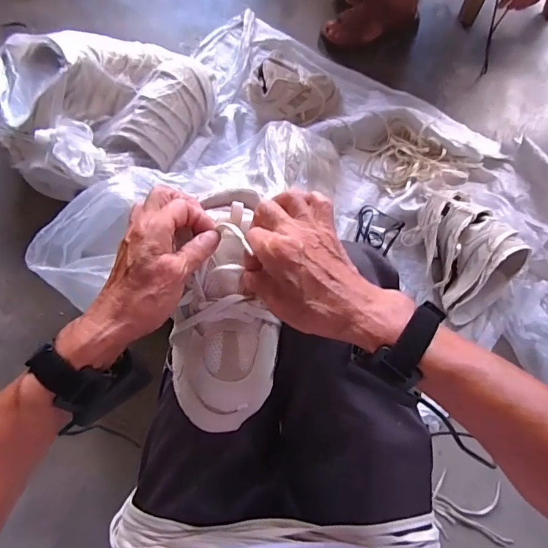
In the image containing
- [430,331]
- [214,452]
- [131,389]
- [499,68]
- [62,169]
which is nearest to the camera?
[430,331]

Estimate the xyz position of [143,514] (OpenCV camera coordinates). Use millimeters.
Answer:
(-128, 236, 426)

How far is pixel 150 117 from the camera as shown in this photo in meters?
0.937

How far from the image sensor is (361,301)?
13.06 inches

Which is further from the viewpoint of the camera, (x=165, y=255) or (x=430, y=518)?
(x=430, y=518)

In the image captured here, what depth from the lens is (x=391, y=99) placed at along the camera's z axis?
3.651 feet

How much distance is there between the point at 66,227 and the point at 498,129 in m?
1.047

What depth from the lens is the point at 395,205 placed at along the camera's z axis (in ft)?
3.324

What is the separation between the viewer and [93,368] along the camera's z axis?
326 mm

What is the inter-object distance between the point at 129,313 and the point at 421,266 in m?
0.815

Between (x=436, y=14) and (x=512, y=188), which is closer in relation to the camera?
(x=512, y=188)

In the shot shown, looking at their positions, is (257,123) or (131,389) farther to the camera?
(257,123)

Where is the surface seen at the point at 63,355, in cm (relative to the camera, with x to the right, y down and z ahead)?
(-15.2, 5.9, 31.4)

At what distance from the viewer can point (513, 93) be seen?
116.9 cm

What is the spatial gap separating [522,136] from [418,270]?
462 mm

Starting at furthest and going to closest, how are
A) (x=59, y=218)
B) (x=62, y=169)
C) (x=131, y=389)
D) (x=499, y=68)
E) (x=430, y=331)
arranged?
1. (x=499, y=68)
2. (x=62, y=169)
3. (x=59, y=218)
4. (x=131, y=389)
5. (x=430, y=331)

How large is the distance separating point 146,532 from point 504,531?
30.10 inches

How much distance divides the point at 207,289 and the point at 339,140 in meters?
0.790

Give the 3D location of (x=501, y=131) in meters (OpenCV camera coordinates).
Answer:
(0.583, -0.365, 1.114)

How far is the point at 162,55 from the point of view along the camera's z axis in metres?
1.003

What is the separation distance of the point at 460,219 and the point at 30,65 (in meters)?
0.968

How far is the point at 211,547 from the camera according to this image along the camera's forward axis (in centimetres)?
39.4

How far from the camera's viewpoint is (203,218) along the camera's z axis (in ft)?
1.275
